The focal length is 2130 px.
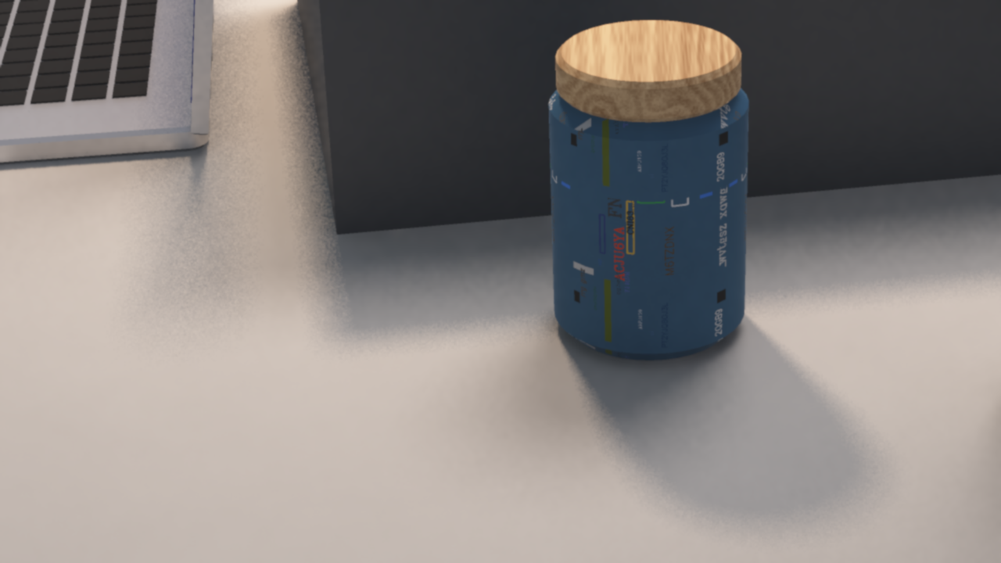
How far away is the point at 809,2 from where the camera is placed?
0.872m

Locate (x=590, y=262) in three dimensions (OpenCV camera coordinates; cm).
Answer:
(3.2, -0.7, 76.7)

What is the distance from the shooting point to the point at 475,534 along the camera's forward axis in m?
0.683

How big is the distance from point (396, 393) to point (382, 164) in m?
0.142

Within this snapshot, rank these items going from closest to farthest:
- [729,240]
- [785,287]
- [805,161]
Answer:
[729,240] < [785,287] < [805,161]

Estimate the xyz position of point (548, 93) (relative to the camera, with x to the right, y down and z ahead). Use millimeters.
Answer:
(20, -77, 874)

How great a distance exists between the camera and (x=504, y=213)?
895 mm

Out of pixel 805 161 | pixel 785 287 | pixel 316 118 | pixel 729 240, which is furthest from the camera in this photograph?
pixel 316 118

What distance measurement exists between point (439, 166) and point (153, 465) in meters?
0.211

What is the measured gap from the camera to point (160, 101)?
998mm

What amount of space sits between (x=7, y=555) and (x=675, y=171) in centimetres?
25.9

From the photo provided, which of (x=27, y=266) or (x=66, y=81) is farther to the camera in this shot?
(x=66, y=81)

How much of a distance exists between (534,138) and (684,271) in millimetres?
142

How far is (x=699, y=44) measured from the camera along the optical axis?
0.763m

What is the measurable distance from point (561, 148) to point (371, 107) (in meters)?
0.131

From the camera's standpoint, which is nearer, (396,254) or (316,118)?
(396,254)

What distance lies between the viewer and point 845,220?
88.4 centimetres

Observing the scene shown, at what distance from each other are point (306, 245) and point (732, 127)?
0.694 ft

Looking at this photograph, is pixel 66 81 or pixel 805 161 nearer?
pixel 805 161

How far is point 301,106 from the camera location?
1.018 m

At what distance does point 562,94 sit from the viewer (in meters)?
0.756

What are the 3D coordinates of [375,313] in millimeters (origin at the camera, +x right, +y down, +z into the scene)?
(-48, 13, 823)

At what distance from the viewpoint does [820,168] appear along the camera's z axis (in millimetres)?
906
